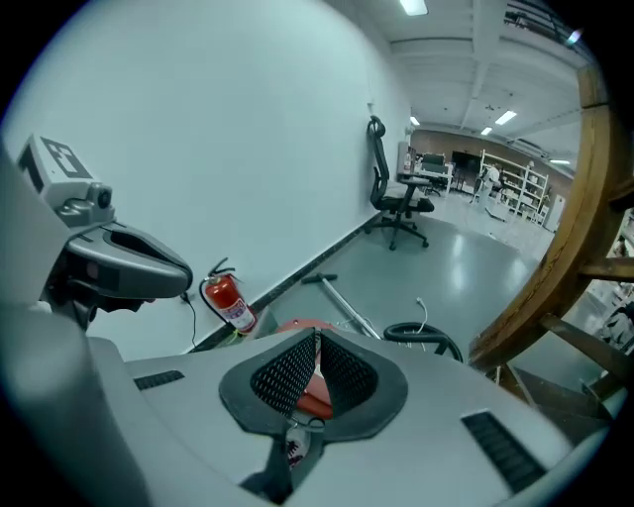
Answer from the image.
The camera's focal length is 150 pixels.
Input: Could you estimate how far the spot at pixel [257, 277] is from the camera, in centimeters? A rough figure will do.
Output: 82
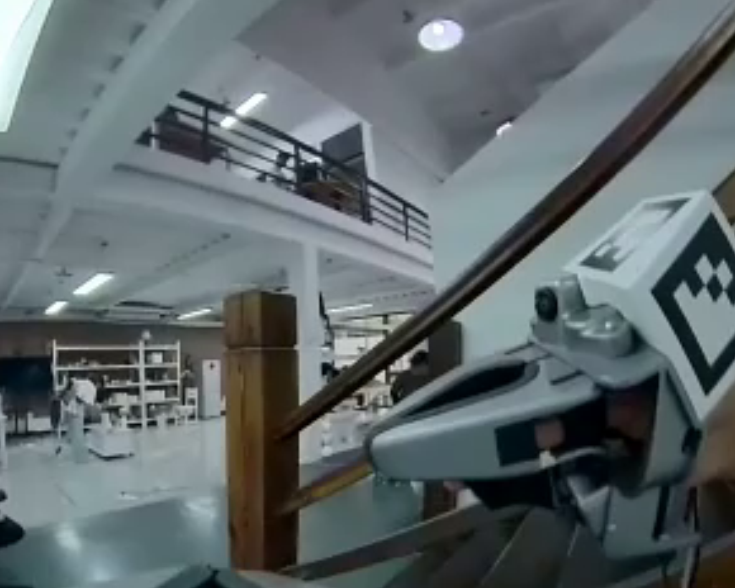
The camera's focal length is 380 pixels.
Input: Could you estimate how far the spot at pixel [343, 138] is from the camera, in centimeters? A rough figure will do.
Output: 643
